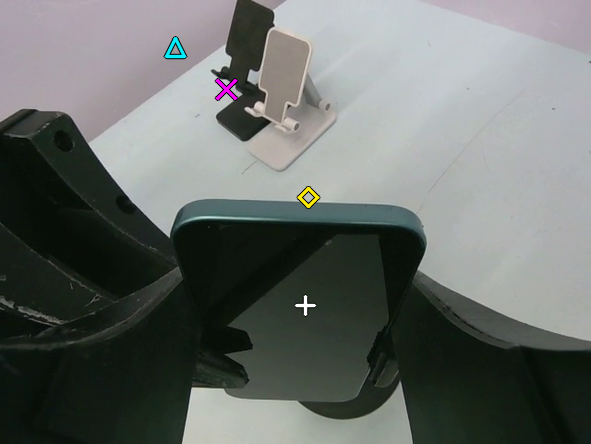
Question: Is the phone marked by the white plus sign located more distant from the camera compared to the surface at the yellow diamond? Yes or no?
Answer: no

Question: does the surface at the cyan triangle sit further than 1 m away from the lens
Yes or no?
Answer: no

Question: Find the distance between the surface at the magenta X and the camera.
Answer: ~0.544 m

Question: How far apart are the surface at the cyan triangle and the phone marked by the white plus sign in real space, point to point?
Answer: ~0.630 m

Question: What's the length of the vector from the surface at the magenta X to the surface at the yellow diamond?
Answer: ~0.249 m

